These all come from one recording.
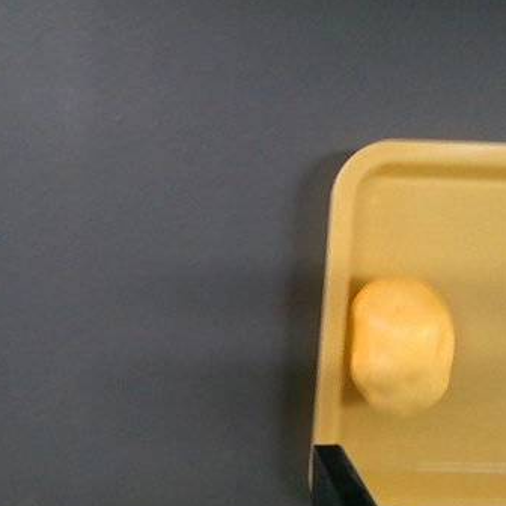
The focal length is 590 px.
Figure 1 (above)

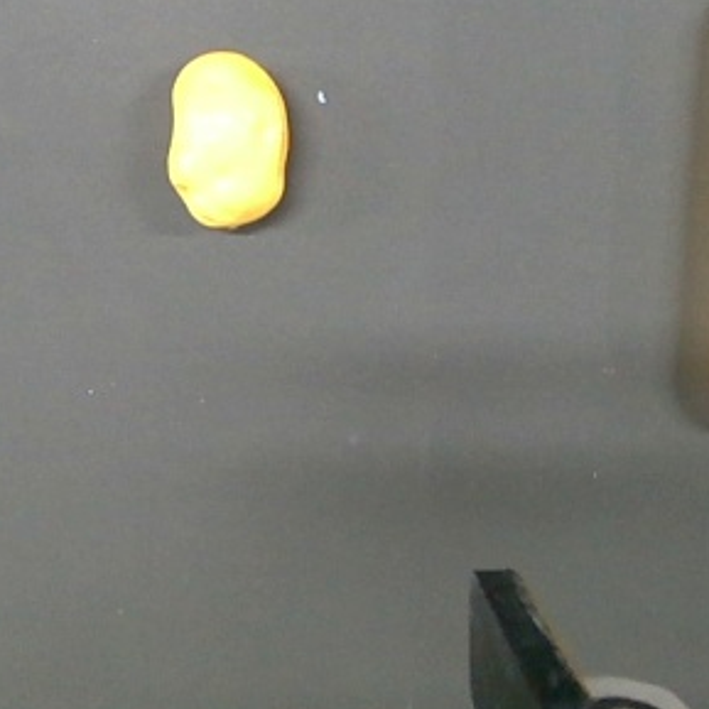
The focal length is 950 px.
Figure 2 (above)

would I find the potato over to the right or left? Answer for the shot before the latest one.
right
